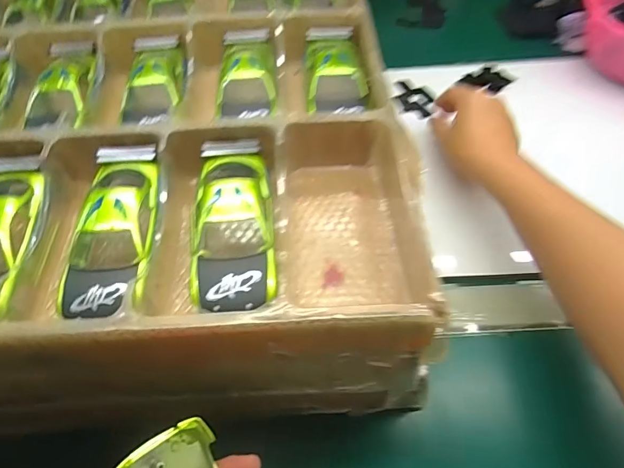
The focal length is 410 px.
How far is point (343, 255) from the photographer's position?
271 millimetres

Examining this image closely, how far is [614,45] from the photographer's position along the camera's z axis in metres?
0.523

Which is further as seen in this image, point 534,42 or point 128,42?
point 534,42

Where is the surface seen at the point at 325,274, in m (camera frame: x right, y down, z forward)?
(0.008, 0.026, 0.262)

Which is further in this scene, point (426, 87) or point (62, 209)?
point (426, 87)

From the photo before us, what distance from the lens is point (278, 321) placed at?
20.1cm

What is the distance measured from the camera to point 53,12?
440mm

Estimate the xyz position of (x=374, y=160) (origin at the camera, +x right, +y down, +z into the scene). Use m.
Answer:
(0.049, -0.057, 0.321)

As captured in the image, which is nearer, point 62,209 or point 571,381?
point 62,209

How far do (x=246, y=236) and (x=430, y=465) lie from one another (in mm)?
298

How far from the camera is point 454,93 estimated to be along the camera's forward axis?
42.0 centimetres

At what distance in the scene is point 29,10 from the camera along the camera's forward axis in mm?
429

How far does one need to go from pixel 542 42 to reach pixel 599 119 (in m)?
0.150

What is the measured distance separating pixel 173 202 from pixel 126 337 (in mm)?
111

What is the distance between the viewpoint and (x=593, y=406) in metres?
0.330

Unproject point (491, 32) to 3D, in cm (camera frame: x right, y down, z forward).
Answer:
(30.4, -34.1, 70.0)

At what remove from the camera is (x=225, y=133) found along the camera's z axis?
11.33 inches

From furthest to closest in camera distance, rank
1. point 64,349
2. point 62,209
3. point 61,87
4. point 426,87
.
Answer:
point 426,87 > point 61,87 > point 62,209 > point 64,349

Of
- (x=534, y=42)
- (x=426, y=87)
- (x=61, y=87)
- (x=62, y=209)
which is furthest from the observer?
(x=534, y=42)

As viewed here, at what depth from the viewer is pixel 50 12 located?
437mm

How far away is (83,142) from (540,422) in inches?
17.10

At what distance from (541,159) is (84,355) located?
72.1cm

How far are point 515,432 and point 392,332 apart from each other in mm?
252
